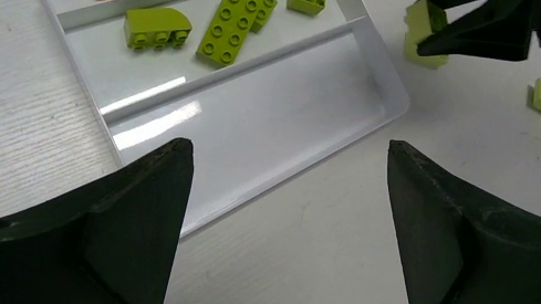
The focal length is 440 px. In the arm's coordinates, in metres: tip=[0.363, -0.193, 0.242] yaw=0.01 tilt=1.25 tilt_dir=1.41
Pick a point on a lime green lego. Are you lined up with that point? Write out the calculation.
Lime green lego: pixel (151, 27)
Where the gripper would land if lowered vertically: (169, 204)
Error right in the picture ~ -0.034 m
Error up in the picture ~ 0.130 m
Picture right, in the arm's axes = (cos(yaw), sin(yaw)) = (cos(0.01), sin(0.01)) = (1.000, 0.010)
Picture up, in the arm's axes = (-sin(yaw), cos(yaw)) = (-0.010, 1.000)
Move = error right * picture right + error up * picture up = -0.034 * (1.000, 0.010) + 0.130 * (-0.010, 1.000) = (-0.035, 0.130) m
New position = tip + move = (0.363, -0.193) + (-0.035, 0.130) = (0.328, -0.063) m
Length of the move = sqrt((-0.035)**2 + 0.130**2) = 0.135 m
Lined up (within 0.02 m)? 0.135 >= 0.02, so no
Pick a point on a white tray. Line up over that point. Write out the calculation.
White tray: pixel (313, 84)
Where the gripper would land if lowered vertically: (169, 204)
Error right in the picture ~ 0.124 m
Error up in the picture ~ 0.119 m
Picture right, in the arm's axes = (cos(yaw), sin(yaw)) = (cos(0.01), sin(0.01)) = (1.000, 0.010)
Picture up, in the arm's axes = (-sin(yaw), cos(yaw)) = (-0.010, 1.000)
Move = error right * picture right + error up * picture up = 0.124 * (1.000, 0.010) + 0.119 * (-0.010, 1.000) = (0.123, 0.120) m
New position = tip + move = (0.363, -0.193) + (0.123, 0.120) = (0.486, -0.073) m
Length of the move = sqrt(0.123**2 + 0.120**2) = 0.172 m
Lined up to begin with (within 0.02 m)? 0.172 >= 0.02, so no
